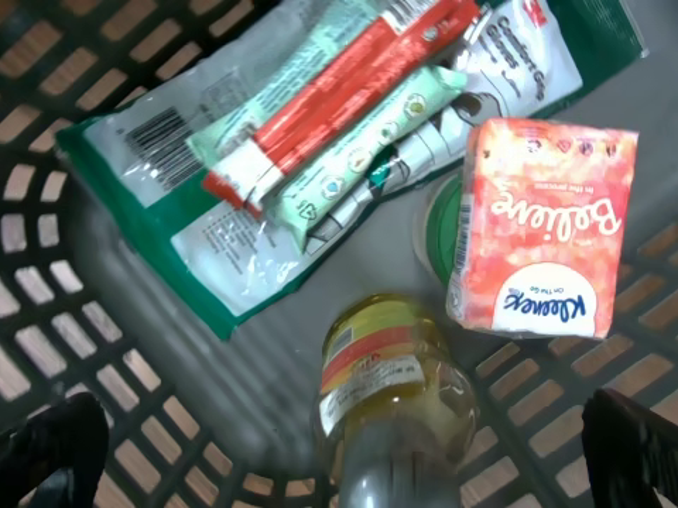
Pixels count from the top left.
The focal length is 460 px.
Is point (x=396, y=81) nearer than 30 centimeters to the camera or not?
A: Yes B: No
=> A
I'd like the distance from the camera to point (x=575, y=270).
A: 15.5 centimeters B: 33.8 centimeters C: 73.8 centimeters
=> A
How far back from the lens is point (x=212, y=323)?
A: 69.7 centimeters B: 26.6 centimeters C: 43.1 centimeters
=> B
Estimate the true distance between point (x=396, y=81) and point (x=315, y=374).
A: 35.1 centimeters B: 17.3 centimeters
=> B
the depth at point (x=100, y=302)?
A: 17.4 centimeters B: 39.8 centimeters C: 26.3 centimeters D: 60.2 centimeters
=> C
is point (x=527, y=270) behind point (x=643, y=258) depth-wise
A: Yes B: No
=> B
From the camera, how far is point (x=315, y=374)?
A: 53.7 centimeters B: 28.0 centimeters
=> B
Distance of point (x=100, y=302) relative to point (x=643, y=258)?
A: 29.6 centimeters B: 64.3 centimeters
=> A
